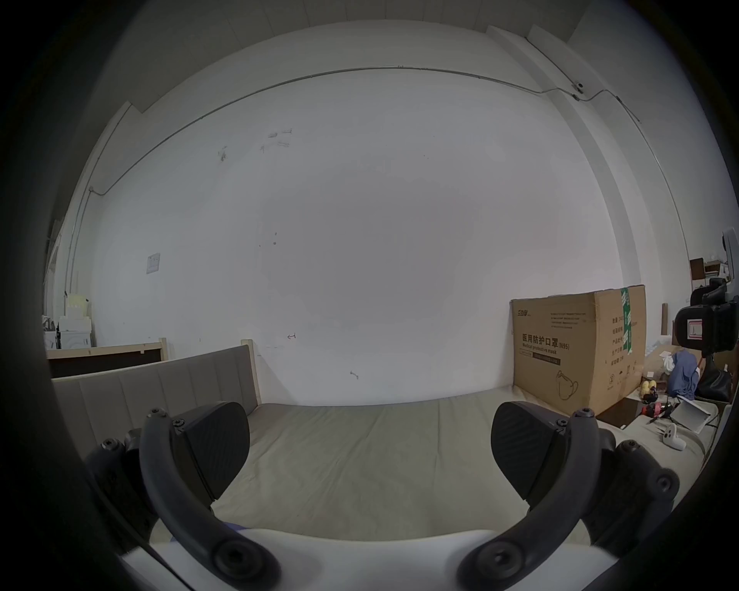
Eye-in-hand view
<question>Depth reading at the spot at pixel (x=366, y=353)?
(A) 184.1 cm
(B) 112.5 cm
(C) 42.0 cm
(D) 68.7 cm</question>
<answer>B</answer>
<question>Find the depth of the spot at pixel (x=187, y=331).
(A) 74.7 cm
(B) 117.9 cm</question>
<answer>B</answer>
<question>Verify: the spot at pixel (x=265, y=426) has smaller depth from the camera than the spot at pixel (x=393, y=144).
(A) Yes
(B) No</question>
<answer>A</answer>
